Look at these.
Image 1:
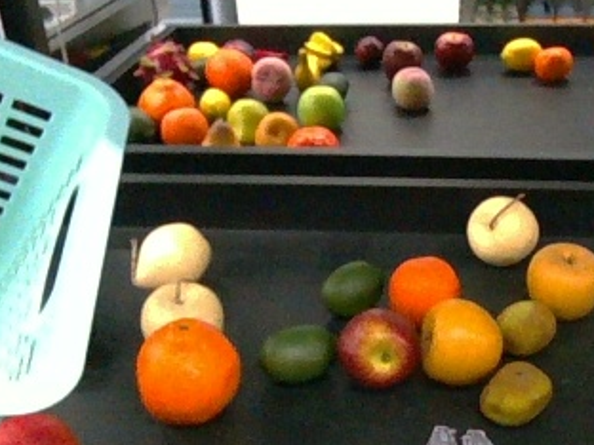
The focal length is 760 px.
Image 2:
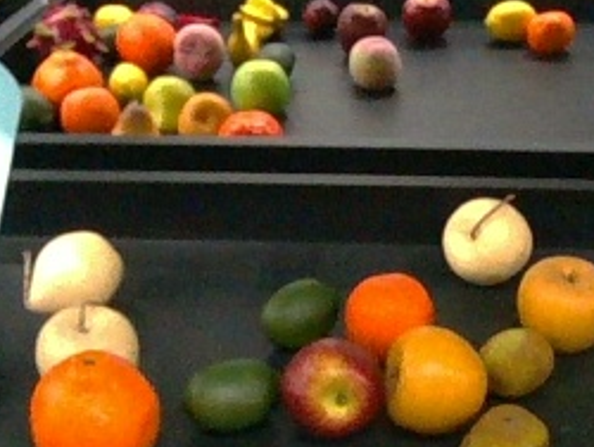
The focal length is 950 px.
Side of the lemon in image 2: right.
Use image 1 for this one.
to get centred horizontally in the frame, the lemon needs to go left.
